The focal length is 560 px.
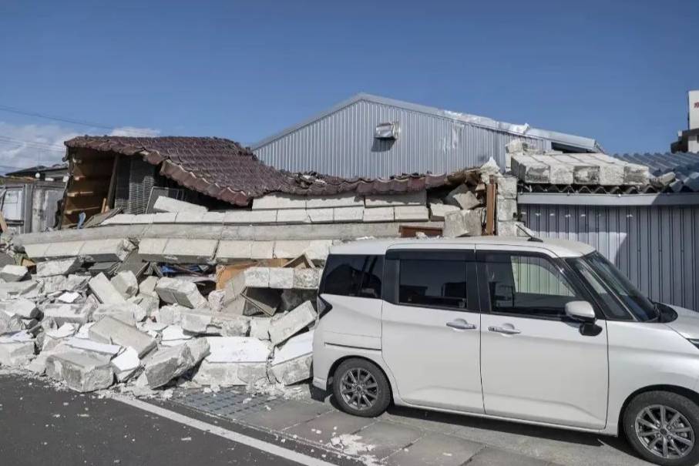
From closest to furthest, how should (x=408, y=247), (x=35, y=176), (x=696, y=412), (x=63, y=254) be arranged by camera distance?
(x=696, y=412) → (x=408, y=247) → (x=63, y=254) → (x=35, y=176)

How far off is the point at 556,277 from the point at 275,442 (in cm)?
311

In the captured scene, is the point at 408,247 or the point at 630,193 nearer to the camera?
the point at 408,247

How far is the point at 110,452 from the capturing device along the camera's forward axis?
511 centimetres

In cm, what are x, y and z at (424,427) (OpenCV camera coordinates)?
(77, 201, 585)

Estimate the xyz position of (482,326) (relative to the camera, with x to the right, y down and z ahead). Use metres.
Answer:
(1.26, 0.89, 5.37)

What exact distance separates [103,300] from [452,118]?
29.4 ft

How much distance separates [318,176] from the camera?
1503 centimetres

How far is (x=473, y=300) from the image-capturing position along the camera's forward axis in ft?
18.1

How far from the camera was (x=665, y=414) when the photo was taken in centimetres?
471

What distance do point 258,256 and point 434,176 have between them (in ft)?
12.1

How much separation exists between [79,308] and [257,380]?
14.1 feet

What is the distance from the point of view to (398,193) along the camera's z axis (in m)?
10.4

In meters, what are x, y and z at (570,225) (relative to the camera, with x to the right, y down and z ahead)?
(3.58, -0.12, 9.12)

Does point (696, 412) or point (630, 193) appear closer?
point (696, 412)

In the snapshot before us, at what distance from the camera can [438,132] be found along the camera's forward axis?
14.2m

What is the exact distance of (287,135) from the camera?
55.1 feet

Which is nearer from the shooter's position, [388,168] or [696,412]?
[696,412]

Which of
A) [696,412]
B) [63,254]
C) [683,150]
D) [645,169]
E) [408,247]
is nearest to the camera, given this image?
[696,412]

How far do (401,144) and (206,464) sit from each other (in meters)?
11.0

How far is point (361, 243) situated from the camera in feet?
21.2

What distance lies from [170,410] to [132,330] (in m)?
2.22

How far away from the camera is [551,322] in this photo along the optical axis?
5125 millimetres
